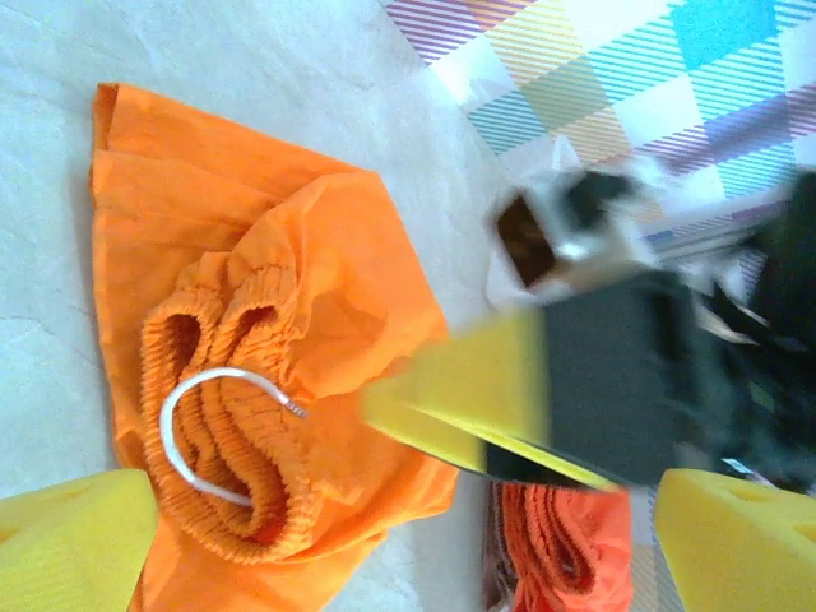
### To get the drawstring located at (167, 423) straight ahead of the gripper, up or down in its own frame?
down

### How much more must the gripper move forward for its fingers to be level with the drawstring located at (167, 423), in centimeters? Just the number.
12.1

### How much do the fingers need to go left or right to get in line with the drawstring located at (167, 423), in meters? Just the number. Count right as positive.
-0.111

